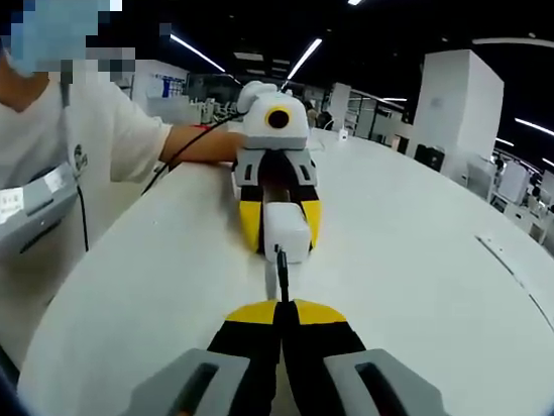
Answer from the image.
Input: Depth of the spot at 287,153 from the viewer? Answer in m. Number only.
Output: 0.254
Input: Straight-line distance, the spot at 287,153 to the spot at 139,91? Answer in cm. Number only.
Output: 571.5
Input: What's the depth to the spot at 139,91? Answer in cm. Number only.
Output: 387.1
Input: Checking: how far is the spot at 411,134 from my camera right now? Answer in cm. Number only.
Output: 288.2
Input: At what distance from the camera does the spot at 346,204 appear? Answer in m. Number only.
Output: 0.324
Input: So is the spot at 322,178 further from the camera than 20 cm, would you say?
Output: yes
